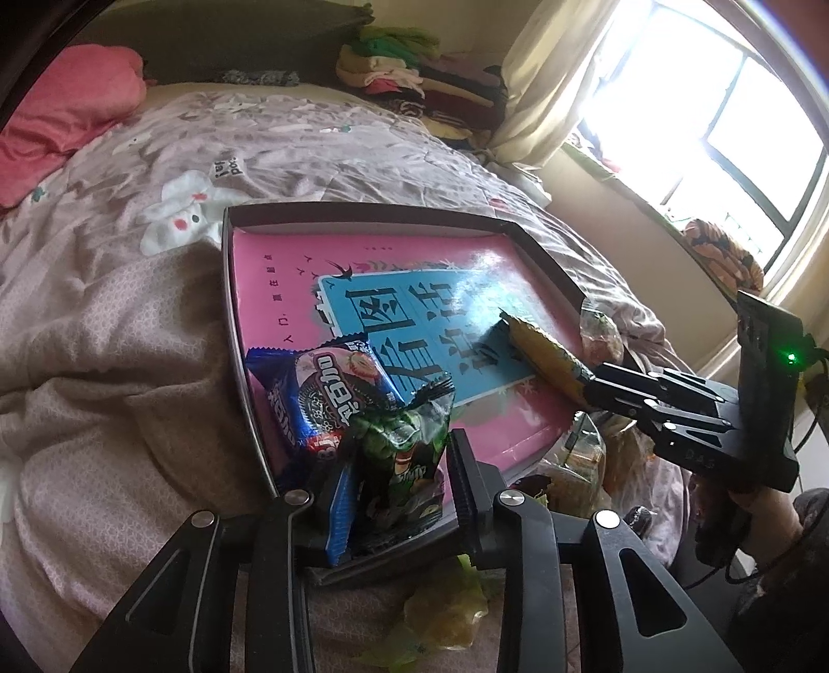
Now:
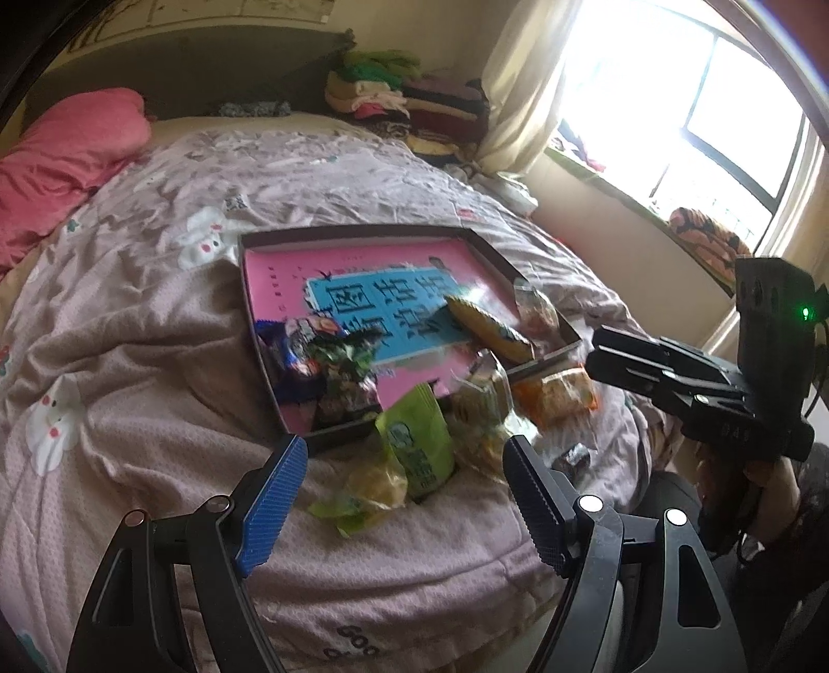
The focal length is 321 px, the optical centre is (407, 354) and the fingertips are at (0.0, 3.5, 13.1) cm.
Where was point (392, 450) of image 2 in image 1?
[477, 582]
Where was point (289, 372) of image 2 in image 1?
[303, 453]
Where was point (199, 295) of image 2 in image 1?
[159, 300]
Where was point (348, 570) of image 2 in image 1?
out of view
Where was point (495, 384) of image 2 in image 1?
[597, 466]
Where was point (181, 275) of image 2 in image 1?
[138, 265]
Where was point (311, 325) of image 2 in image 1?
[337, 366]
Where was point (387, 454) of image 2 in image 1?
[470, 588]
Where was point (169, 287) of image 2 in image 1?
[116, 286]
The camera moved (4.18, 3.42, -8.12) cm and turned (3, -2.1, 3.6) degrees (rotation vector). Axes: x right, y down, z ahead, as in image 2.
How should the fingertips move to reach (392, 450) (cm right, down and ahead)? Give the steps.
In image 1: (477, 582)
Lens distortion: too large to triangulate
Depth ≈ 16.3 cm
Right of the camera = (x - centre x) · depth / focal length = (392 - 407) · 16.3 / 321 = -0.8 cm
Down from the camera = (y - centre y) · depth / focal length = (450 - 354) · 16.3 / 321 = 4.9 cm
Offset = (right, down, depth) - fingertips = (-0.8, 4.9, 16.3) - (0.0, 3.5, 13.1) = (-0.8, 1.4, 3.2) cm
If I closed now, would that point be between the fingertips? no
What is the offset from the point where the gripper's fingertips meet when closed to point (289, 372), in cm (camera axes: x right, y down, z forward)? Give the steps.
In image 1: (303, 453)
Lens distortion: small
With the camera's turn undone = (303, 453) rotated by (-3, 2.1, -3.6) degrees = (321, 477)
Shift in y = 477 - 372 = 105 px
Pixels from centre = 477 - 354 = 123 px
Depth = (focal length · move down - pixels from centre · move ahead) / shift = (321 · 3.42 - 123 · (-8.12)) / 105 = (1097.82 - (-998.76)) / 105 = 2096.58 / 105 = 20.0 cm
Right of the camera ≈ -7.8 cm
Down from the camera ≈ 1.2 cm
Offset = (right, down, depth) - fingertips = (-7.8, 1.2, 20.0) - (0.0, 3.5, 13.1) = (-7.8, -2.3, 6.9) cm
If I closed now, would that point be between the fingertips? no
